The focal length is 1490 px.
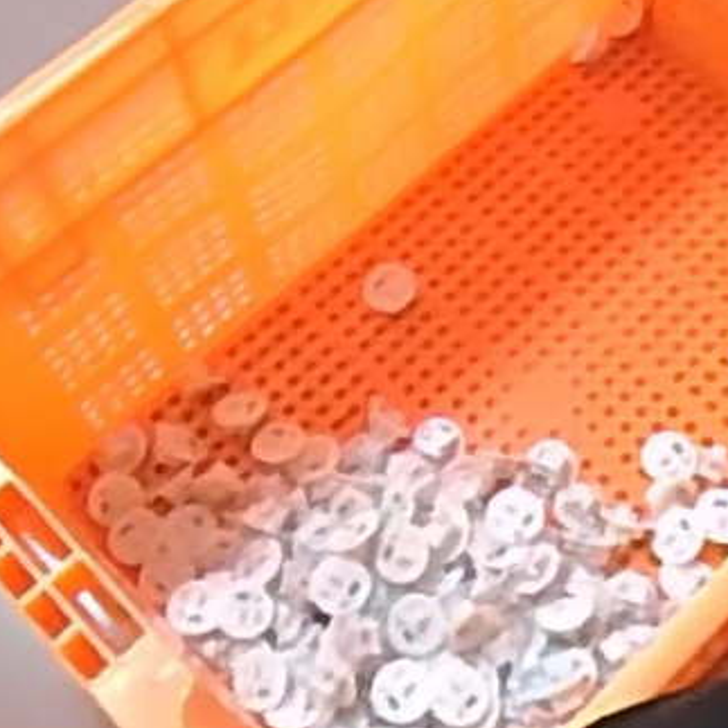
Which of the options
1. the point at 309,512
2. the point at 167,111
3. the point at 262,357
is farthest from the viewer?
the point at 262,357

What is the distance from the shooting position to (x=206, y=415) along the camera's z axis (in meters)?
0.95

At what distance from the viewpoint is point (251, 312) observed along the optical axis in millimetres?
970

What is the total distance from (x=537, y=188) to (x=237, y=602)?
0.35 meters

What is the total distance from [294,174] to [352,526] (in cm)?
20.9

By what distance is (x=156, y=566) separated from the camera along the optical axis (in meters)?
0.91

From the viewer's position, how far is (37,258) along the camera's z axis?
776 millimetres

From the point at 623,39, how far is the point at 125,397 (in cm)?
42.0

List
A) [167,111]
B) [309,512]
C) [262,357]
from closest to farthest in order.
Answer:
[167,111]
[309,512]
[262,357]

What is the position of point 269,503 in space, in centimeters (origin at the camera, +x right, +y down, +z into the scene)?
(-5.5, 8.2, 89.1)

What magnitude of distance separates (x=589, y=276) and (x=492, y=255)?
6.5cm

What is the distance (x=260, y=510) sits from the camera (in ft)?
2.92

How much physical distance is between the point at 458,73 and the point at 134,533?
35.0cm

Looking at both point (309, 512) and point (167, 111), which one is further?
point (309, 512)

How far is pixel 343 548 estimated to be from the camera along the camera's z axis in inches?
33.55

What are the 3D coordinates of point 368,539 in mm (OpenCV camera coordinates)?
(3, 99, 853)

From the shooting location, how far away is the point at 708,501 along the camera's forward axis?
87.2 centimetres

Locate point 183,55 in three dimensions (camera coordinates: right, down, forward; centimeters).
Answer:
(-9.0, -15.4, 74.9)

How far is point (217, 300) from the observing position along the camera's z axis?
0.95 meters

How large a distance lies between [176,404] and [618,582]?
298mm

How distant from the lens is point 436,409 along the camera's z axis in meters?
0.94

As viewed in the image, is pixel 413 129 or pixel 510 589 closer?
pixel 510 589
